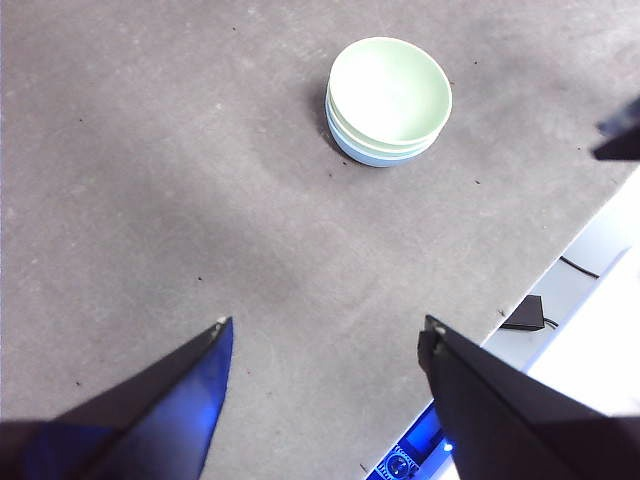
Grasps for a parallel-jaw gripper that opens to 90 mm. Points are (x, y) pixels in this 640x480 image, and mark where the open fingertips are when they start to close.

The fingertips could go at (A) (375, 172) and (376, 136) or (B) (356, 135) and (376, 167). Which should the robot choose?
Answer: A

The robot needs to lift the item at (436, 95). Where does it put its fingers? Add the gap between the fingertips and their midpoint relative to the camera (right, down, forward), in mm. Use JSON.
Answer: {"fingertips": [[306, 96], [354, 115]], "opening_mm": 63, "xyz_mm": [4, -161, 541]}

